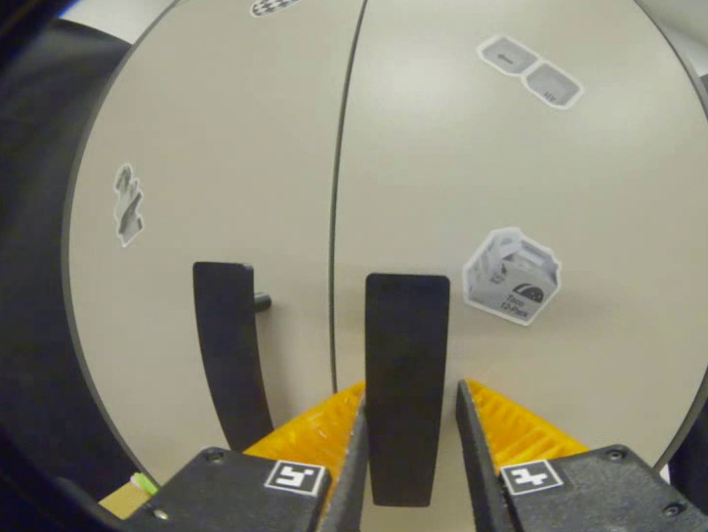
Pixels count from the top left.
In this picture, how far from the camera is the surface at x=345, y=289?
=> About 147 mm.
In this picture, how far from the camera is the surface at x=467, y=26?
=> About 132 mm.
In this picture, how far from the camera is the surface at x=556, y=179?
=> About 126 mm.
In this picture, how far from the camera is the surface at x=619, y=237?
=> About 121 mm.
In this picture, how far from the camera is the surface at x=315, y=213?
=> About 150 mm.
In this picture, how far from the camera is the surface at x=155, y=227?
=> About 166 mm.
